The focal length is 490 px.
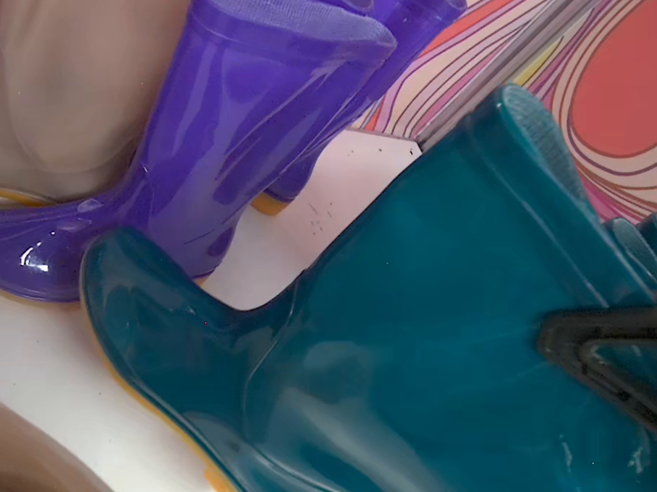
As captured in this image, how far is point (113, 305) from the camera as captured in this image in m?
0.305

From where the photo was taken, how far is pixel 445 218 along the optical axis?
213mm

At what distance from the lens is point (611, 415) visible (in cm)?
21.5

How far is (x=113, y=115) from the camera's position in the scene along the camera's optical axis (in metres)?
0.355

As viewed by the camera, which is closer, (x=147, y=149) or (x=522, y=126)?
(x=522, y=126)

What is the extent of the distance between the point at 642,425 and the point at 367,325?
101mm

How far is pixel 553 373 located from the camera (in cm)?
21.8

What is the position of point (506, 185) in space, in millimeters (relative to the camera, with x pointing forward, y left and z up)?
(201, -58, 18)

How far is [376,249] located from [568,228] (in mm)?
66

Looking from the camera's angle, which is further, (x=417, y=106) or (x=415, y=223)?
(x=417, y=106)

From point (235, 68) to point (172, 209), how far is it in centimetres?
12.2

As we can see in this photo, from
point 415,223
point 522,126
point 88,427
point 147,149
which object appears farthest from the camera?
point 88,427

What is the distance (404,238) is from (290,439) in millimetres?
131

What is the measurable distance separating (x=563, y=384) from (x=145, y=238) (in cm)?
27.6

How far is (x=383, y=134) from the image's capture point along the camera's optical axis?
95.9 centimetres

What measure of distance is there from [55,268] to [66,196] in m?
0.076

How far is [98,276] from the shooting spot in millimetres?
309

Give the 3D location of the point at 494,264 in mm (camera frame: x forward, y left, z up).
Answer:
(211, -59, -8)

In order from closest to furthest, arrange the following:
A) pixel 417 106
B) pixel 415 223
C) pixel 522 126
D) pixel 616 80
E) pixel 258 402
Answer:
pixel 522 126 → pixel 415 223 → pixel 258 402 → pixel 616 80 → pixel 417 106

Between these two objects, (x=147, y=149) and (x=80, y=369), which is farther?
(x=80, y=369)

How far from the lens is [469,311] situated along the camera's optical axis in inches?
8.61

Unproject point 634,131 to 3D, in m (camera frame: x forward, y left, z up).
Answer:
(0.796, -0.375, 0.132)

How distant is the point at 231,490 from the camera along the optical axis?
1.067 ft
